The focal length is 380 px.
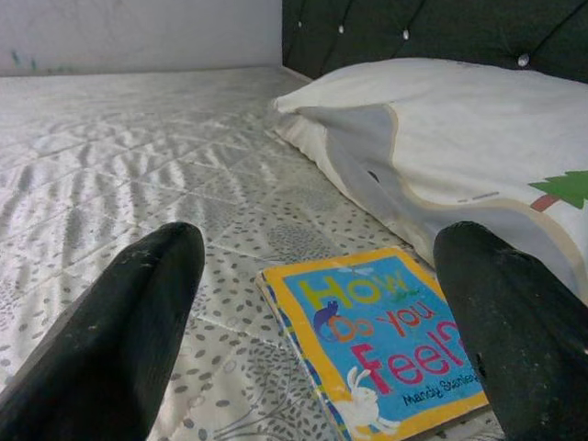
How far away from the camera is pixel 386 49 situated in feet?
2.695

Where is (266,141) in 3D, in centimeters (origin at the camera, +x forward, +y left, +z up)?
(69.3, 5.6, 14.4)

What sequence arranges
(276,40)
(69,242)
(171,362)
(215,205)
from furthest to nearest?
(276,40)
(215,205)
(69,242)
(171,362)

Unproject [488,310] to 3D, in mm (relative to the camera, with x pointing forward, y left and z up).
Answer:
(76, -39, -18)

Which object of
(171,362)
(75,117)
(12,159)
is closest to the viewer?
(171,362)

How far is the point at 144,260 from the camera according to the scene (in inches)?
2.92

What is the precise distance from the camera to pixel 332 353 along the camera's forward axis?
283 mm

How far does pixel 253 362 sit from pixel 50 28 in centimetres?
123.1

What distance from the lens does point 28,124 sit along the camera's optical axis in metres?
0.730

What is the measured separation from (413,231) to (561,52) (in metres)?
0.359

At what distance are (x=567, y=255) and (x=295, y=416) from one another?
21.1 centimetres

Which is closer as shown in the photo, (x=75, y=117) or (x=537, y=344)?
(x=537, y=344)

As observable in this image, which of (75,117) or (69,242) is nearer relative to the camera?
(69,242)

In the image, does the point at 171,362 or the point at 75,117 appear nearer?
the point at 171,362

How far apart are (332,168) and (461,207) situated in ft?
0.731

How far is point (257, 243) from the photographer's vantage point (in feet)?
1.342

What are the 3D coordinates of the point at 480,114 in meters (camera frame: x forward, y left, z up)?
(0.364, -0.179, 0.103)

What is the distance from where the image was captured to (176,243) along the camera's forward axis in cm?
8.5

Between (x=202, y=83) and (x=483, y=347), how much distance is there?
114.7 centimetres

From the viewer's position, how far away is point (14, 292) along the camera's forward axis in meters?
0.331

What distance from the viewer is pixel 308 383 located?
10.48 inches

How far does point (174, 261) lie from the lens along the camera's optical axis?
82mm
